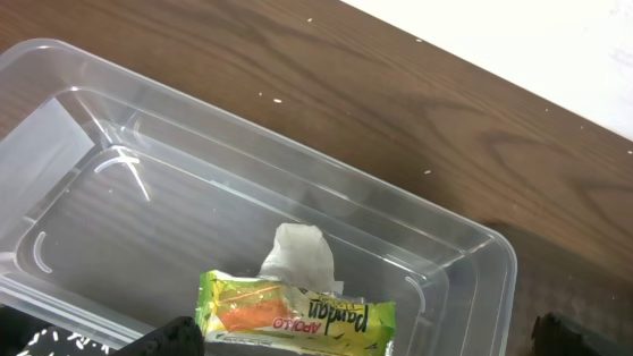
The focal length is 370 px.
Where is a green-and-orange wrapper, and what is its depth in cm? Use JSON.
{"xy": [255, 311], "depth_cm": 24.2}
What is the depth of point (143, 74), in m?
0.342
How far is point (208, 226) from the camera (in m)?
0.293
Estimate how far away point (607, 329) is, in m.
0.332
